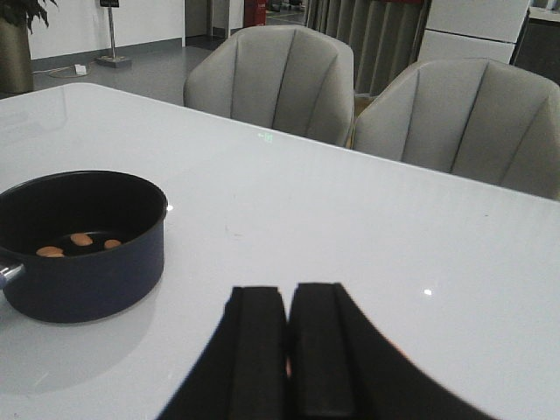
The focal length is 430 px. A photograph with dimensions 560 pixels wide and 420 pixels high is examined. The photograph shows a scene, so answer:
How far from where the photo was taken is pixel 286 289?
0.483m

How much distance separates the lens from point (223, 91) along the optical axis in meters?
1.183

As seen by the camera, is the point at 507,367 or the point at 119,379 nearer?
the point at 119,379

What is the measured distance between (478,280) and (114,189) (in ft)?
1.482

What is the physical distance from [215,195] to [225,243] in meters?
0.128

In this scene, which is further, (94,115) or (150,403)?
(94,115)

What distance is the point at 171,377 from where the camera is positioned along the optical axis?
0.370m

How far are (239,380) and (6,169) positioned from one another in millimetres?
727

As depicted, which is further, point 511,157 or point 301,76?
point 301,76

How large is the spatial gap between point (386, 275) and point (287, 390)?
455 mm

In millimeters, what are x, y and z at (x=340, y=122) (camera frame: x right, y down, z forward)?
(138, -190, 1031)

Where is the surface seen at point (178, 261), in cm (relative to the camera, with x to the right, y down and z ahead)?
(-12.4, 7.1, 50.8)

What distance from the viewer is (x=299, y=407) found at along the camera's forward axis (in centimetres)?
7.7

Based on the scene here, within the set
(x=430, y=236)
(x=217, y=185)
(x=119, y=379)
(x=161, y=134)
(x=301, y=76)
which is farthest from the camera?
(x=301, y=76)

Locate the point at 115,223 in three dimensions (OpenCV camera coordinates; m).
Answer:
(-0.205, 0.027, 0.524)

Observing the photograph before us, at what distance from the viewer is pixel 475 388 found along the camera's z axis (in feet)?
1.280

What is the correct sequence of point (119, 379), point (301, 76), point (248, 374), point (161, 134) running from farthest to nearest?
point (301, 76) → point (161, 134) → point (119, 379) → point (248, 374)

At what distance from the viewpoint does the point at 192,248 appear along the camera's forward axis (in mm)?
533

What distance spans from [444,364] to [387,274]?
134mm

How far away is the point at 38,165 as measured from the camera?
68.8 cm

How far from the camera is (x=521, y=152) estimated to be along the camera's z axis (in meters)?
0.935

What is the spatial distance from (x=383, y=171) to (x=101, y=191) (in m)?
0.492

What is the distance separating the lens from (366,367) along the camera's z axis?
0.079m
